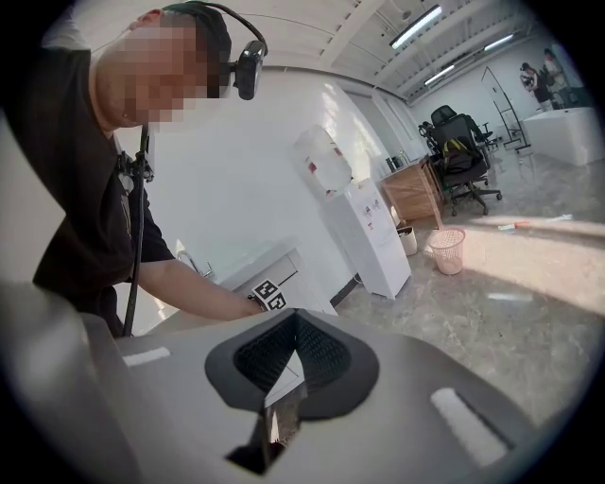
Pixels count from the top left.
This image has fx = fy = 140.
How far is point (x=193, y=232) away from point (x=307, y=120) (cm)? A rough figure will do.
157 cm
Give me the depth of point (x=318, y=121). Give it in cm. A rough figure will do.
137 cm
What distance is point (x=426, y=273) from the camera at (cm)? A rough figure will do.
88 cm
